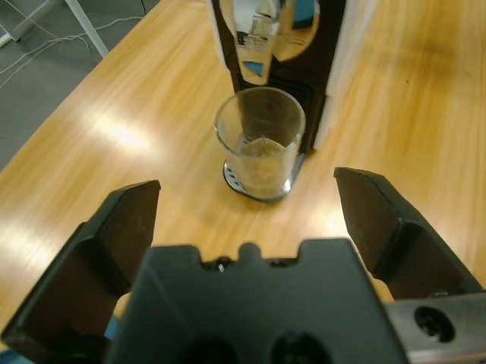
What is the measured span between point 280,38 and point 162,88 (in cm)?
28.2

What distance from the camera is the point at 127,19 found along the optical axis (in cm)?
178.5

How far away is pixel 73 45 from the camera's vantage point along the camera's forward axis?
1745mm

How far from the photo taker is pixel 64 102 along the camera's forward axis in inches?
14.72

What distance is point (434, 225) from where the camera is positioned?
0.242 metres

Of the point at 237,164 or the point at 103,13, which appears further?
the point at 103,13

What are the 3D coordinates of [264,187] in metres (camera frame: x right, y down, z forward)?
(0.016, -0.009, 0.227)

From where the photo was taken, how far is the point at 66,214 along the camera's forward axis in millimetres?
290

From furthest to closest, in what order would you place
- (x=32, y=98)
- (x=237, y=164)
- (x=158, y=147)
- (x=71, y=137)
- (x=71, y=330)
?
1. (x=32, y=98)
2. (x=71, y=137)
3. (x=158, y=147)
4. (x=237, y=164)
5. (x=71, y=330)

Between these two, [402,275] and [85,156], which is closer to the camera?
[402,275]

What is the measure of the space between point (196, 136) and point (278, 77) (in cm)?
16.6

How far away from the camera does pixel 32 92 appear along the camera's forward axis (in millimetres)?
1597

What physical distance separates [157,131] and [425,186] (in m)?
0.353

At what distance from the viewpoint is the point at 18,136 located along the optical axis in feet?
4.732

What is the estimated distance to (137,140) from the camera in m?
0.327

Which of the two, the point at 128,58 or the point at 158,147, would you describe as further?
the point at 128,58

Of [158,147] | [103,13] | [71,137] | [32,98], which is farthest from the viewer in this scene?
[103,13]

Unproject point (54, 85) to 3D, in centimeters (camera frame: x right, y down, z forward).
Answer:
(-139.0, -80.3, 159.3)

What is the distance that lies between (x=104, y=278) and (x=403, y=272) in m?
0.105

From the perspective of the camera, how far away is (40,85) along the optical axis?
161.3 centimetres

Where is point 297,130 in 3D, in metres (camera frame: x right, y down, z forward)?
(0.043, -0.057, 0.195)

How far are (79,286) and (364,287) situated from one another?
0.079 meters

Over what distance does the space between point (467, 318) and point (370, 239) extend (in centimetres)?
4.6
